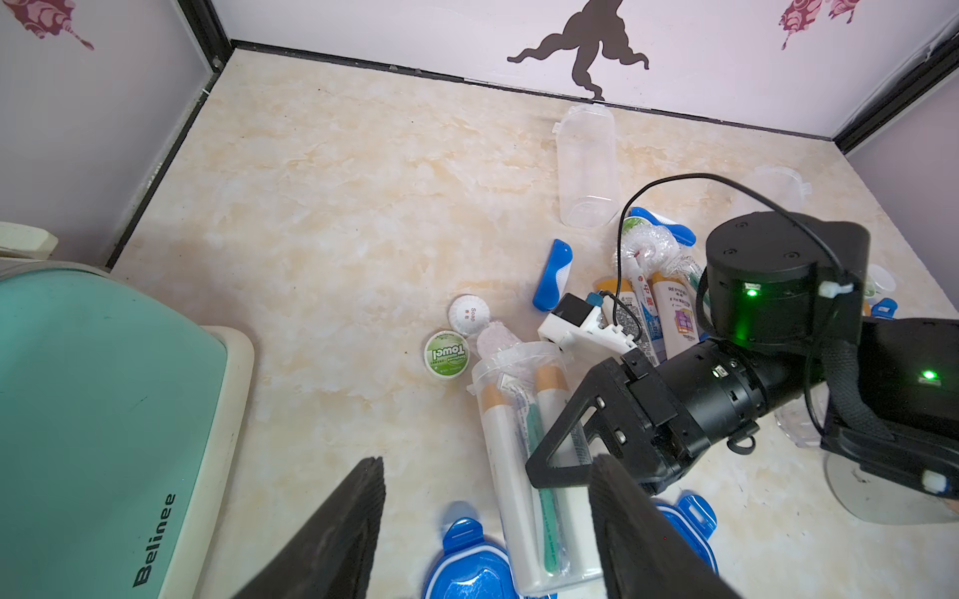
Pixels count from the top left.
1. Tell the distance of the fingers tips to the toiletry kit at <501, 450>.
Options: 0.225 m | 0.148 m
0.148 m
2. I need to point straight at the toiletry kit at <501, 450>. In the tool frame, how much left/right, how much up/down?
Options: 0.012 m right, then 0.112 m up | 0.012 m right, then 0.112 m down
0.012 m right, then 0.112 m down
